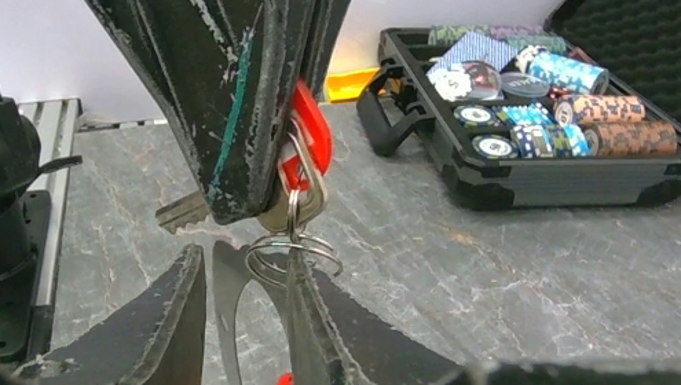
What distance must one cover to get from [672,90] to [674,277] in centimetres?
21.9

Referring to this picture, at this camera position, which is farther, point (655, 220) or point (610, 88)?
point (610, 88)

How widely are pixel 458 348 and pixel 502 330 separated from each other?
3.8 centimetres

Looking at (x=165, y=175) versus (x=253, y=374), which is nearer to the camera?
(x=253, y=374)

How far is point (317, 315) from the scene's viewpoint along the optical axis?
9.8 cm

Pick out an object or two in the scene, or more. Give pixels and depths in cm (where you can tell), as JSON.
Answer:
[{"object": "keyring", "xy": [293, 216]}, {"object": "red-headed key", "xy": [308, 140], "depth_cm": 12.3}]

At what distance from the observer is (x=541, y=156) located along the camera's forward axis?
0.53 meters

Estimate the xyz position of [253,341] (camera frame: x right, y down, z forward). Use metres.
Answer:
(-0.061, 0.103, 0.406)

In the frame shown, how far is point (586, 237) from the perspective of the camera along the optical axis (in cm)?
53.1

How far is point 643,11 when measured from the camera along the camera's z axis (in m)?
0.70

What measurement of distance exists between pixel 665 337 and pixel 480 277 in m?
0.12

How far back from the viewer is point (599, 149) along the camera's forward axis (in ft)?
1.78

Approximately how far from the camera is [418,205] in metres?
0.55

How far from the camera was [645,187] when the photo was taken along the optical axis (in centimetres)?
55.1

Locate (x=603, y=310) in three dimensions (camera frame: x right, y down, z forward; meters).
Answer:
(0.186, 0.085, 0.461)

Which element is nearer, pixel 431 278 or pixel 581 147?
pixel 431 278

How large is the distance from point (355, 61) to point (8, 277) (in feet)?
1.69

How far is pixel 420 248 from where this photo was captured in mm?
504
